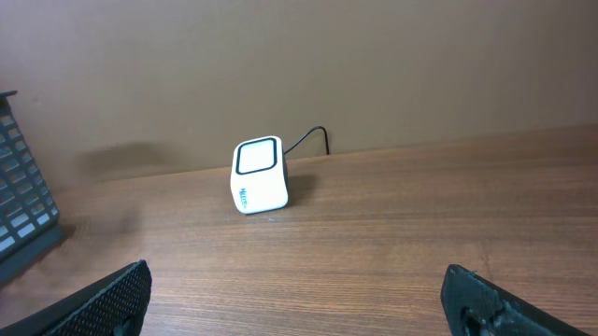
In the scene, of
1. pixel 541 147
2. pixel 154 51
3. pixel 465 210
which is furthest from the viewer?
pixel 154 51

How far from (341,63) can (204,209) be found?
0.367 metres

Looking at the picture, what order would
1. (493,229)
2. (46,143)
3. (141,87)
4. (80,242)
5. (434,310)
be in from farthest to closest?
(46,143), (141,87), (80,242), (493,229), (434,310)

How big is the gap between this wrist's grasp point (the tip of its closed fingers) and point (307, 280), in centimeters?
26.8

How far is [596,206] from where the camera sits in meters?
0.341

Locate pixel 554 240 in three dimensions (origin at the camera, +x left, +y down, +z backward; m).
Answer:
(-0.269, 0.076, -0.313)

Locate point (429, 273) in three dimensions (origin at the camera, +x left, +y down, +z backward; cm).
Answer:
(-13.8, 11.1, -31.2)

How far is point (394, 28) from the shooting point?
508 mm

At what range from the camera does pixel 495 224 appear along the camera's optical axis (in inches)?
13.87

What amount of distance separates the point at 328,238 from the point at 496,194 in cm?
23.1

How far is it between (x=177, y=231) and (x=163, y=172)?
12.66 inches

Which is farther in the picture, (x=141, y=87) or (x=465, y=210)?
(x=141, y=87)

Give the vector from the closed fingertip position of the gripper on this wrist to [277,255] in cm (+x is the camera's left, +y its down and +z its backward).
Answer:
(2.3, 8.0, -30.1)

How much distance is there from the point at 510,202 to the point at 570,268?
11.3 centimetres

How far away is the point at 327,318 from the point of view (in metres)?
0.294

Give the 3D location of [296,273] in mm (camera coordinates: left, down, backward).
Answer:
(-1, 127, -358)

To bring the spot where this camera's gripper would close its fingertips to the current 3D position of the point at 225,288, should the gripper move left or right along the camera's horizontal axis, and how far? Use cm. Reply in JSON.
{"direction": "left", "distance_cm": 8.5}

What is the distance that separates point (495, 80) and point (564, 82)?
10.2 cm

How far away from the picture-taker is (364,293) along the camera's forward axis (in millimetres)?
310

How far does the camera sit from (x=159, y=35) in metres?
0.608

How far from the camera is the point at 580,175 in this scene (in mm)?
395

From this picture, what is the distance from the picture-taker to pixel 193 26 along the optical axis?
0.583m

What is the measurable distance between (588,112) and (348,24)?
0.428m

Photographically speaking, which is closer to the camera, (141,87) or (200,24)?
(200,24)

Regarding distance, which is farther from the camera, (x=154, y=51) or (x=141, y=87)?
(x=141, y=87)

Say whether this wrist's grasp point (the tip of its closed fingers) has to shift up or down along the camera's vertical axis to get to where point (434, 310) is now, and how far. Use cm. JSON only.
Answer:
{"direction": "down", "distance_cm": 9.6}

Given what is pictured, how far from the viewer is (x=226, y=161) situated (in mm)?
717
